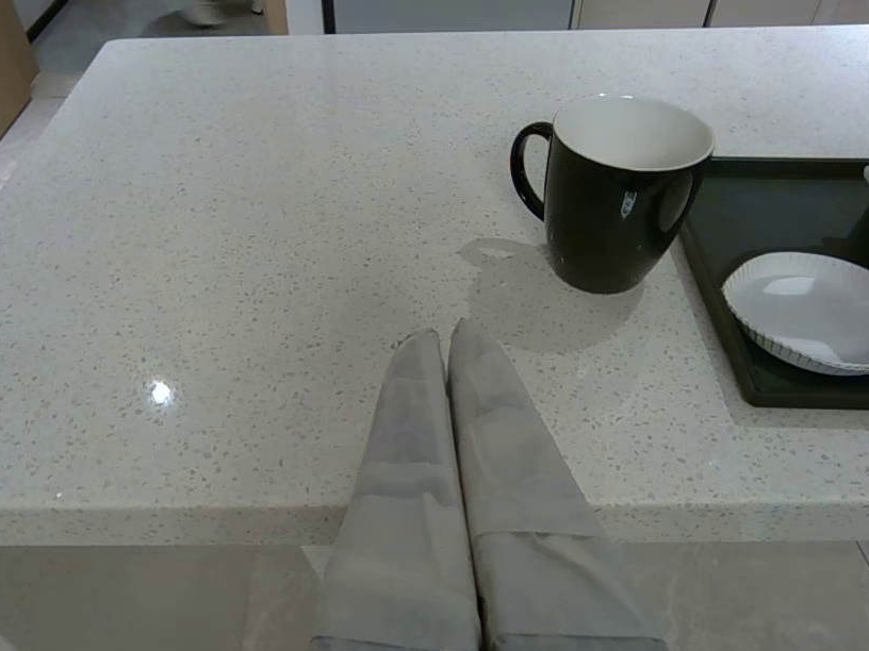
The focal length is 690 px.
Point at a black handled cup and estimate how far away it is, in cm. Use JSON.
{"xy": [612, 190], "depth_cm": 37.9}
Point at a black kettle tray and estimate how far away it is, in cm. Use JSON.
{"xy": [800, 386], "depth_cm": 37.8}
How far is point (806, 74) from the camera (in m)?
0.645
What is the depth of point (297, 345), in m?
0.426
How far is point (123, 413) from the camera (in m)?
0.393
